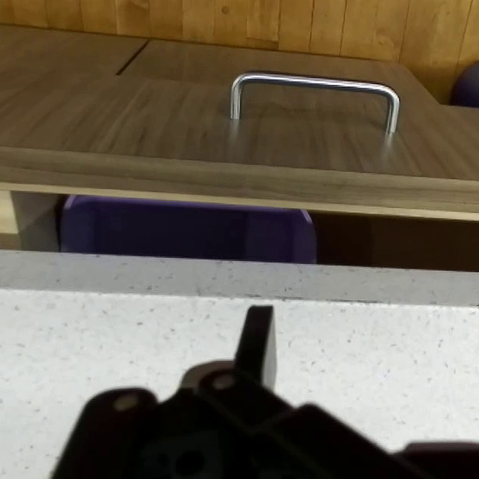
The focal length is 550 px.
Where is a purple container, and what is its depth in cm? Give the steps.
Pixel: (122, 227)
Opposite edges: (60, 223), (314, 236)
Size in pixels = sqrt((314 - 60)^2 + (236 - 223)^2) = 254 px
True size: about 17.7 cm
Distance = focal length * true size / size in pixels = 550 * 17.7 / 254 = 38.3 cm
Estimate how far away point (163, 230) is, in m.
0.40
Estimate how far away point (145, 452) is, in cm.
10.0
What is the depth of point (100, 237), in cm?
39.4
